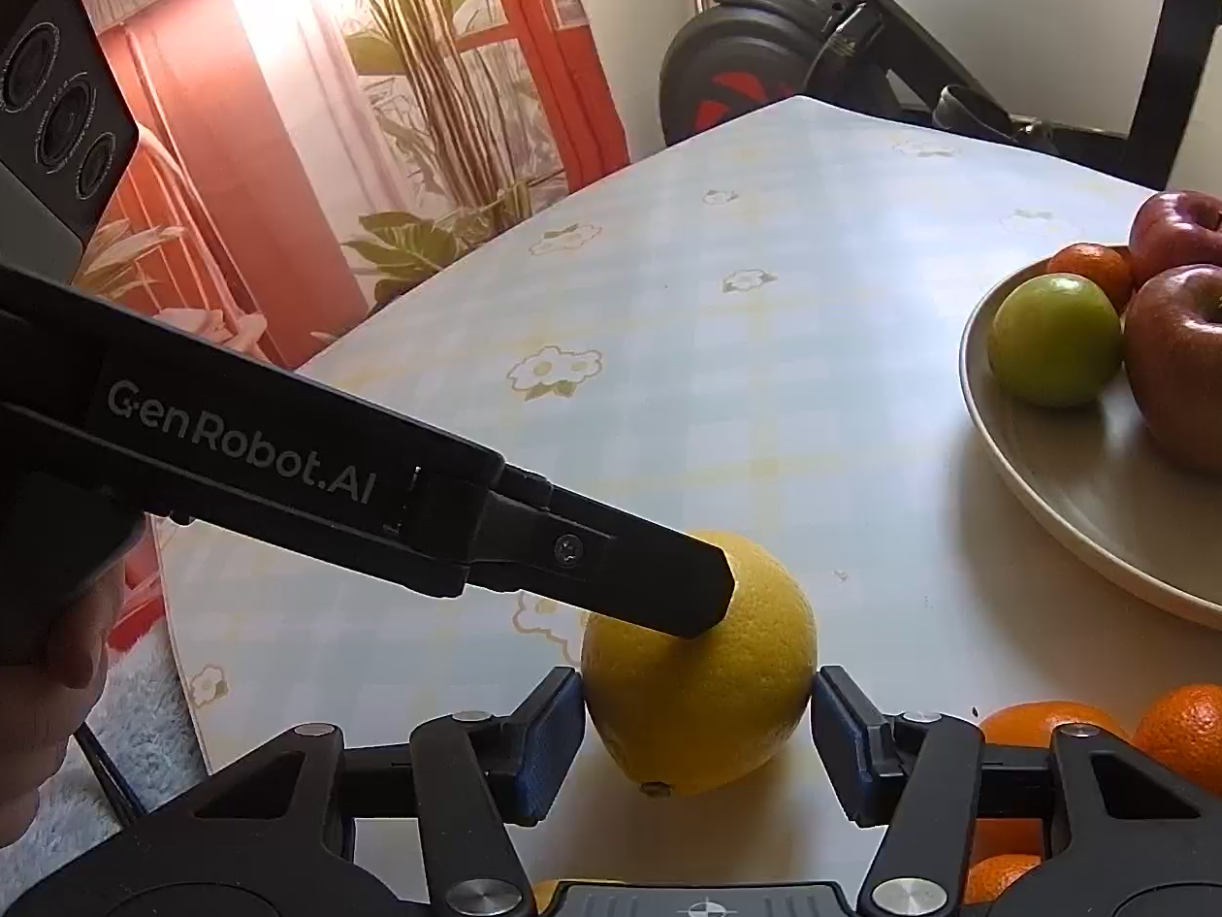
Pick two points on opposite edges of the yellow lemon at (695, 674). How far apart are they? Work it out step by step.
Physical size ≈ 4.8 cm
Edge pixels: (604, 744), (803, 594)
Size in the image = √((803 − 604)² + (744 − 594)²) = 249 px
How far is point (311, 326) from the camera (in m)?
0.679
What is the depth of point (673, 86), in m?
1.028
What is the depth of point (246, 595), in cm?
26.5
